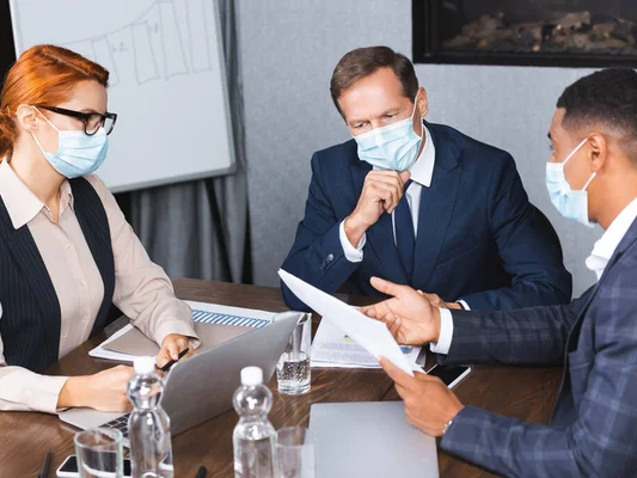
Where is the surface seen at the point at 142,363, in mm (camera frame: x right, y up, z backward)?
(-237, -168, -1232)

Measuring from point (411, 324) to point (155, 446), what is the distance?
0.63 meters

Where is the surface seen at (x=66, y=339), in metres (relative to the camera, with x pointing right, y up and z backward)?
(-0.51, -0.21, -1.85)

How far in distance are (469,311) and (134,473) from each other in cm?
76

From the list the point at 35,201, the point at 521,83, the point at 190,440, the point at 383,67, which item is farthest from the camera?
the point at 521,83

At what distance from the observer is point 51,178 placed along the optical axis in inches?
73.6

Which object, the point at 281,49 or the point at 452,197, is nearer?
the point at 452,197

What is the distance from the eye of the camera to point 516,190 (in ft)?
7.28

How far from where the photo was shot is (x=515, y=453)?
133cm

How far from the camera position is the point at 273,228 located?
3.83 m

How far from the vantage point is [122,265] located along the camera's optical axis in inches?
79.8

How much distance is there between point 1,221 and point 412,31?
2051mm

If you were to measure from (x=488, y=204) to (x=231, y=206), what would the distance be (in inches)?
66.9

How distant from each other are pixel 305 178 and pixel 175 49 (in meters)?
0.78

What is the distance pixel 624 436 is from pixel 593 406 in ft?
0.19

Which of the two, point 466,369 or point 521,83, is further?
point 521,83

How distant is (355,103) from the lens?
214 centimetres

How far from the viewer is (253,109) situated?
147 inches

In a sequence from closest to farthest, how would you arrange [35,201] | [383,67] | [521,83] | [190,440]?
[190,440] → [35,201] → [383,67] → [521,83]

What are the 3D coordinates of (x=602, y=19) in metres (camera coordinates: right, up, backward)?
(1.00, 0.77, -3.23)

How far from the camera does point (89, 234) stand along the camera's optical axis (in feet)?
6.42

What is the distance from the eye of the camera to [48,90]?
1.83 m

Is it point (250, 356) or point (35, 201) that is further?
point (35, 201)
